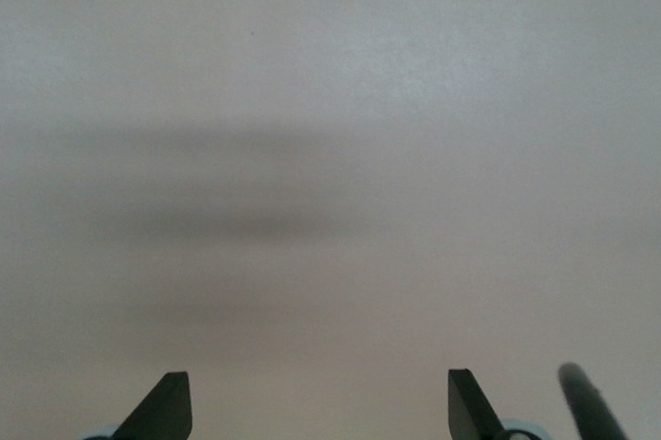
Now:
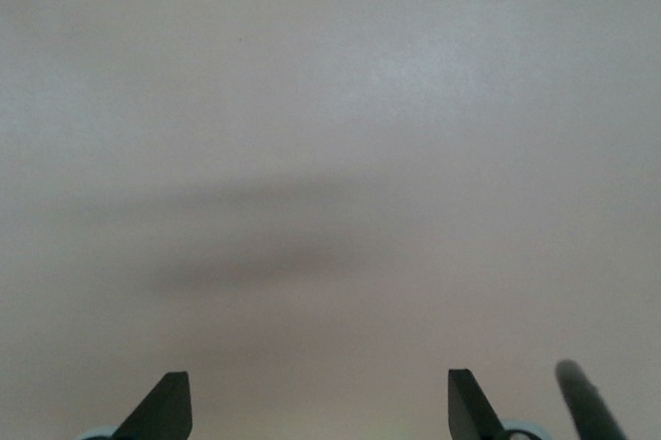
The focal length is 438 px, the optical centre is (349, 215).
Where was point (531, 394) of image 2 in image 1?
hidden
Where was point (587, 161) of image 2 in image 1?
[607, 214]
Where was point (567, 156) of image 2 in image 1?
[588, 206]
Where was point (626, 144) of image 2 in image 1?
[650, 202]
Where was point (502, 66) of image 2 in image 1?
[536, 102]
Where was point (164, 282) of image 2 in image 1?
[137, 290]
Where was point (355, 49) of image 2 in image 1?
[381, 62]
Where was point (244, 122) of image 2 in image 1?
[246, 127]
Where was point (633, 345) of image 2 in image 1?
[620, 402]
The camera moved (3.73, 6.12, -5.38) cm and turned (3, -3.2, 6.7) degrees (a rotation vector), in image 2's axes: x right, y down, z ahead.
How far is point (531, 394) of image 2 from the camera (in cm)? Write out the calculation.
Same point in image 1: hidden, so can't triangulate
Depth ~ 67.1 cm
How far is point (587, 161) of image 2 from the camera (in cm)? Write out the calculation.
Same point in image 1: (607, 214)
Lens distortion: small
With the camera's turn undone = (607, 214) rotated by (-3, 3.2, -6.7) degrees = (640, 205)
Parallax in x = 640 - 587 = 53 px
Pixels from centre = 640 - 349 = 291 px
Depth = (focal length * move right - pixels from centre * move ahead) / parallax = (438 * 3.73 - 291 * (-5.38)) / 53 = (1633.74 - (-1565.58)) / 53 = 3199.32 / 53 = 60.4 cm
